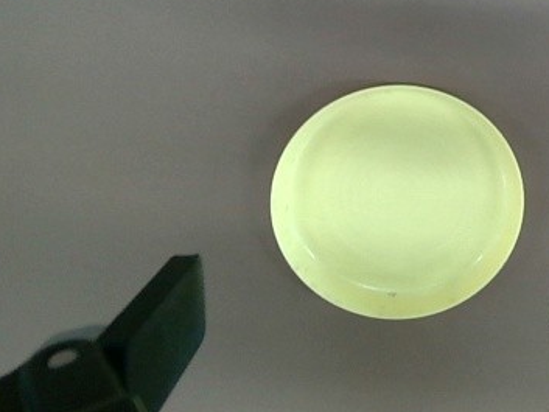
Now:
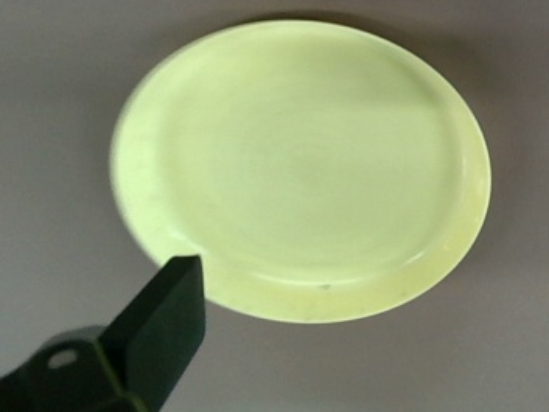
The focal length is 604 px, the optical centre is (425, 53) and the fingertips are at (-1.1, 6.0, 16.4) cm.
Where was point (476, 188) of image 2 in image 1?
[512, 218]
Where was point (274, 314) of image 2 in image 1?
[356, 309]
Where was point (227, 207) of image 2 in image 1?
[335, 221]
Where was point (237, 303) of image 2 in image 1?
[331, 297]
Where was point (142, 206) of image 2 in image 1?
[280, 212]
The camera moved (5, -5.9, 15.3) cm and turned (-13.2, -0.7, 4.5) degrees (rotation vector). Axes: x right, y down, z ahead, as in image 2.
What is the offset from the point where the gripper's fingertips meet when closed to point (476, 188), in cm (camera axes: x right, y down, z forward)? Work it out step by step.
Same point in image 1: (512, 218)
Lens distortion: small
Corrected for the turn = (512, 218) rotated by (13.2, 0.7, -4.5) degrees = (523, 68)
Shift in y = 68 − 188 = -120 px
Pixels from centre = 68 − 53 = 15 px
Depth = (focal length × move down − pixels from centre × move ahead) / shift = (604 × (-5.9) − 15 × 15.3) / (-120) = (-3563.6 − 229.5) / (-120) = -3793.1 / (-120) = 31.6 cm
Right of the camera = (x − centre x) × depth / focal length = (476 − 425) × 31.6 / 604 = 2.7 cm
Down from the camera = (y − centre y) × depth / focal length = (188 − 53) × 31.6 / 604 = 7.1 cm
From the fingertips = (right, down, depth) − fingertips = (2.7, 7.1, 31.6) − (-1.1, 6.0, 16.4) = (3.8, 1.1, 15.2) cm
Is that point where the fingertips would close? no
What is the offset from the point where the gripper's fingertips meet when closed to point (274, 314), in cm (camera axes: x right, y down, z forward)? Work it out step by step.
Same point in image 1: (356, 309)
Lens distortion: small
Corrected for the turn = (356, 309) rotated by (13.2, 0.7, -4.5) degrees = (382, 161)
Shift in y = 161 − 314 = -153 px
Pixels from centre = 161 − 53 = 108 px
Depth = (focal length × move down − pixels from centre × move ahead) / shift = (604 × (-5.9) − 108 × 15.3) / (-153) = (-3563.6 − 1652.4) / (-153) = -5216 / (-153) = 34.1 cm
Right of the camera ≈ -8.6 cm
Down from the camera ≈ 14.9 cm
From the fingertips = (right, down, depth) − fingertips = (-8.6, 14.9, 34.1) − (-1.1, 6.0, 16.4) = (-7.5, 8.9, 17.7) cm
Is that point where the fingertips would close? no
